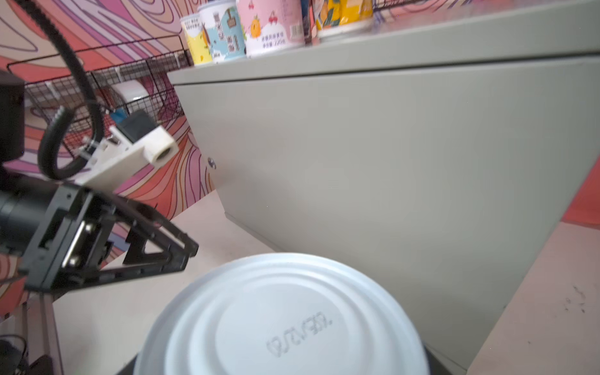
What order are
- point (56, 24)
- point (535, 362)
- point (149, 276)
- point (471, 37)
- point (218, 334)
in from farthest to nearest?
point (56, 24) > point (535, 362) > point (149, 276) > point (471, 37) > point (218, 334)

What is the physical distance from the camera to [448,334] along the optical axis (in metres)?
0.26

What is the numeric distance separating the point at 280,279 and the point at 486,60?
0.16m

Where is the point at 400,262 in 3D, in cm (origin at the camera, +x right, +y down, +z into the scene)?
(11.1, 7.9, 25.1)

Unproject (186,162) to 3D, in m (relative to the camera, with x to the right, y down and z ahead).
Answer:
(-0.381, -0.079, 0.695)

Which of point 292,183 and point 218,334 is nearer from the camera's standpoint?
point 218,334

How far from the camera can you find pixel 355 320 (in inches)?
2.83

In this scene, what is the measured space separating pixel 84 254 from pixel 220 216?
0.47 metres

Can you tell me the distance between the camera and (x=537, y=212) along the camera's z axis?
0.15 m

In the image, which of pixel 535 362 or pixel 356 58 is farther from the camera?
pixel 535 362

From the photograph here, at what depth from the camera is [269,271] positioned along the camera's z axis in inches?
3.60

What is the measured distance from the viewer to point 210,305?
0.251 feet

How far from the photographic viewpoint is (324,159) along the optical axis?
248 millimetres

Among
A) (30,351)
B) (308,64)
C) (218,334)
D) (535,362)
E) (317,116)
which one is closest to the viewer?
(218,334)

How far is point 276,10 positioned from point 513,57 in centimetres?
20.2

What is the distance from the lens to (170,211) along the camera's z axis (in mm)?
685

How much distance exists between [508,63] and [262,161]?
0.888 ft

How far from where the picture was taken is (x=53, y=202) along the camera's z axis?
0.14 metres

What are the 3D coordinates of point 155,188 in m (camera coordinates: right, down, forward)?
(-0.445, 0.003, 0.636)

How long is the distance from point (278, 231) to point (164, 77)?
513 mm

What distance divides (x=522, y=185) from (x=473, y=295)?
0.376ft

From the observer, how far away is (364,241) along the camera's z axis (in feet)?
0.89

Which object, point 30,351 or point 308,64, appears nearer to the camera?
point 308,64
